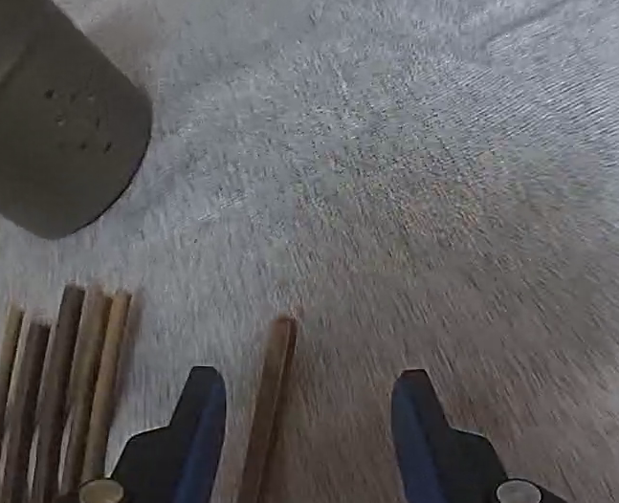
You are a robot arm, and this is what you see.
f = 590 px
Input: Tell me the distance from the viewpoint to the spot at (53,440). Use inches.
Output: Its depth is about 6.7 inches.
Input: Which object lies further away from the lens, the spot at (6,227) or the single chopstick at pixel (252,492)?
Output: The more distant is the spot at (6,227).
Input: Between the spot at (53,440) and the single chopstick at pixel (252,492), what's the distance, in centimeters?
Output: Best guess: 7.3 centimeters.
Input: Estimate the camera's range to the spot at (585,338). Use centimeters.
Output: Somewhere near 13.0 centimeters.
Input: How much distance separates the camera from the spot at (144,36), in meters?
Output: The depth is 0.254 meters.
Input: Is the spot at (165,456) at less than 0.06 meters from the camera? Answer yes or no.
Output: no
